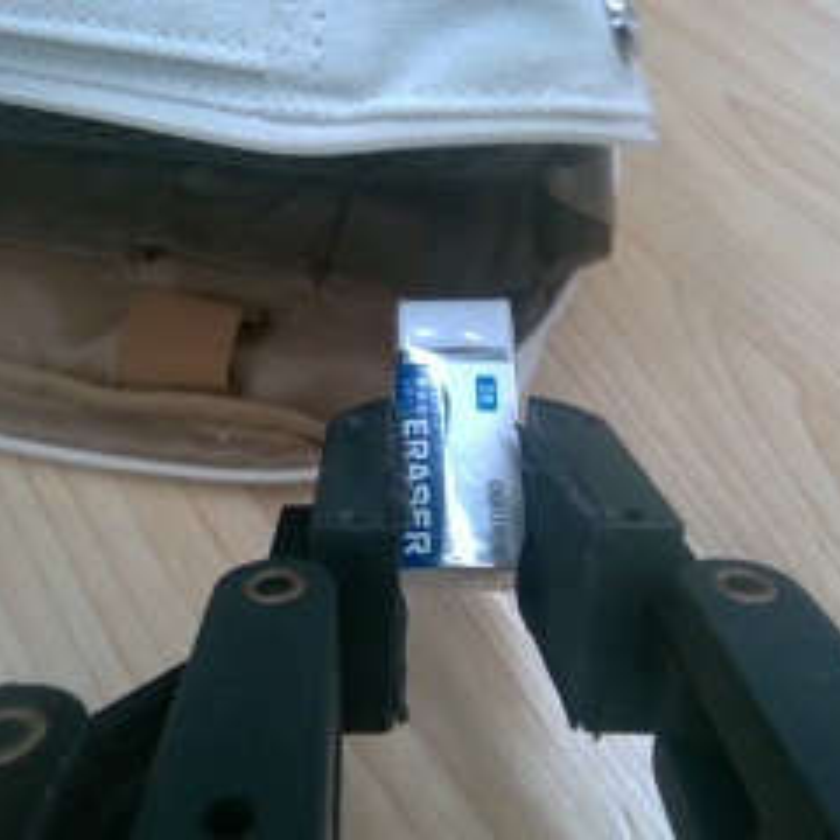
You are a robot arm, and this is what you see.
Question: Pretend the robot grabs the eraser and brings it to the pencil case located at (89, 351). Does the gripper carry it left or right in the frame?
Answer: left

Question: does moving the eraser to the pencil case located at (89, 351) mean bringing it closer to the camera or farther from the camera?
Answer: farther

